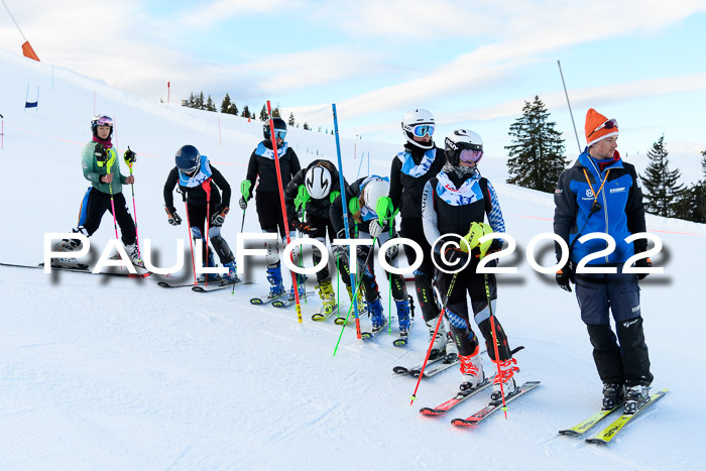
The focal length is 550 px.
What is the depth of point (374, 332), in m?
5.752
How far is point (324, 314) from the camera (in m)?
6.270
